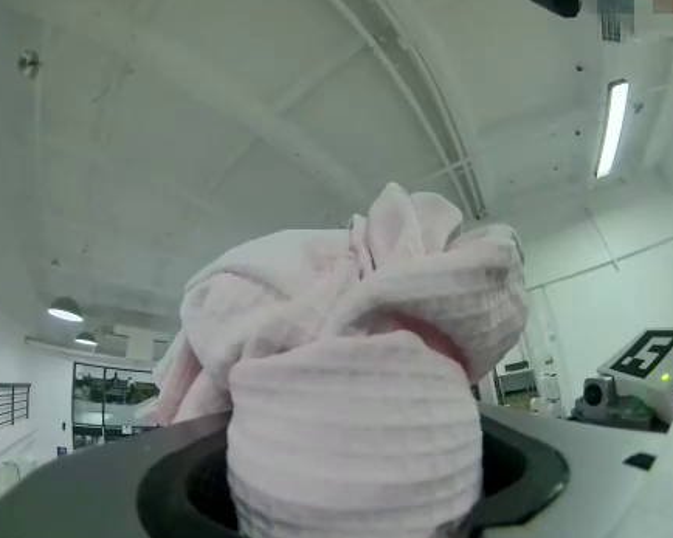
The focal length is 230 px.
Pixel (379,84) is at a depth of 174.1 cm.
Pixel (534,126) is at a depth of 178.7 cm.
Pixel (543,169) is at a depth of 228.1 cm.
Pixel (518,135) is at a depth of 193.7 cm.
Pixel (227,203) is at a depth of 298.9 cm.
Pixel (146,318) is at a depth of 494.2 cm.
